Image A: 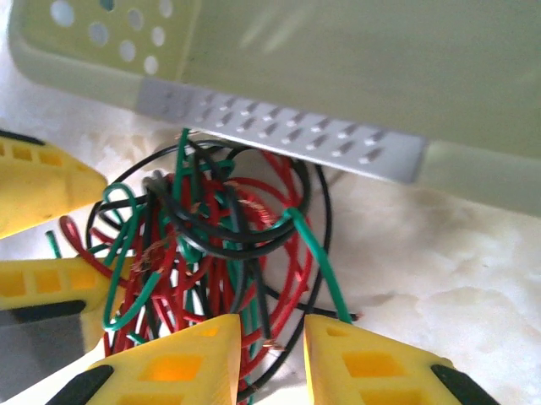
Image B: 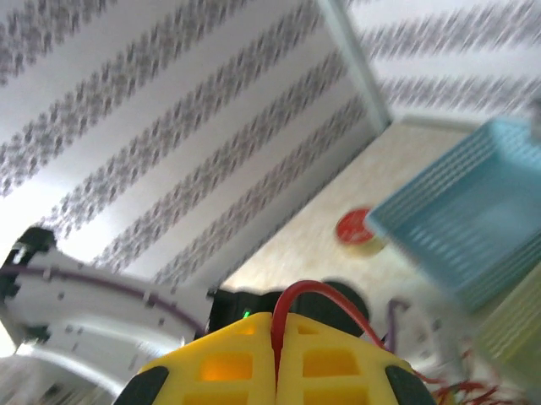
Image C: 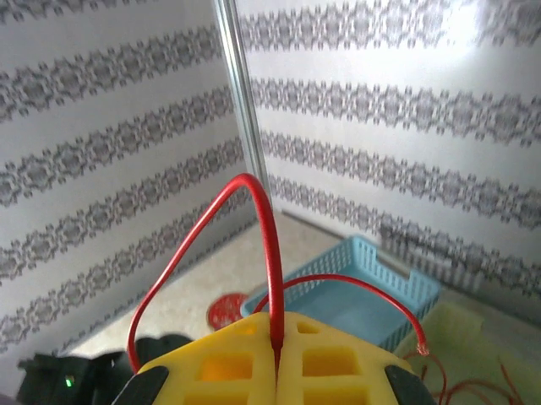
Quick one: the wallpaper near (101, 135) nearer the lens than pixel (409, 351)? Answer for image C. No.
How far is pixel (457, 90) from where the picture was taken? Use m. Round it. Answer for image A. 0.14 m.
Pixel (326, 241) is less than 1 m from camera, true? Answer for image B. Yes.
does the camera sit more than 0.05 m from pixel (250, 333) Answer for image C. Yes.
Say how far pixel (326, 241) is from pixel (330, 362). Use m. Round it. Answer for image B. 0.65 m.
